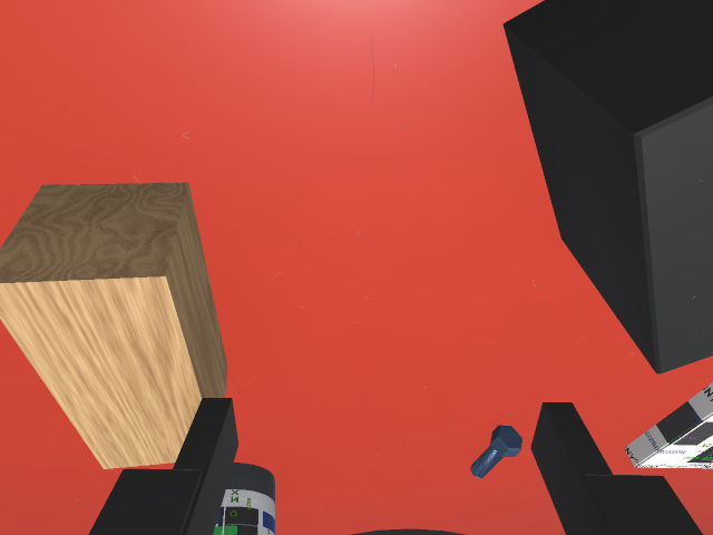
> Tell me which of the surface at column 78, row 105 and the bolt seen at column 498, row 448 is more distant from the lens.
bolt seen at column 498, row 448
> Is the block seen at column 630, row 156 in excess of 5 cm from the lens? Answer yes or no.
yes
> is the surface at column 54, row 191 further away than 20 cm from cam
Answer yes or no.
no
